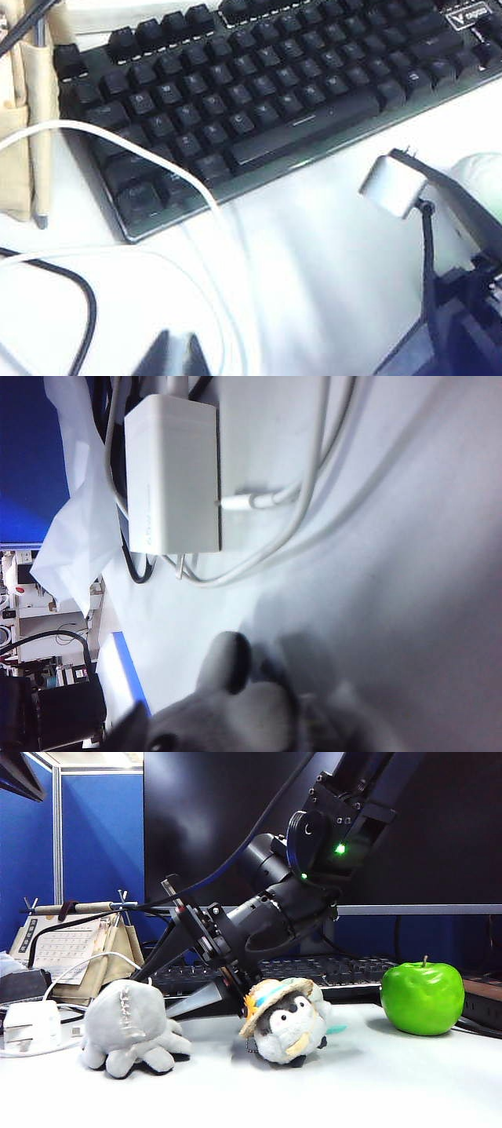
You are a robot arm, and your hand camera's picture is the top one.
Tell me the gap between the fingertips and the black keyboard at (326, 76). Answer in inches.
Approx. 12.8 inches

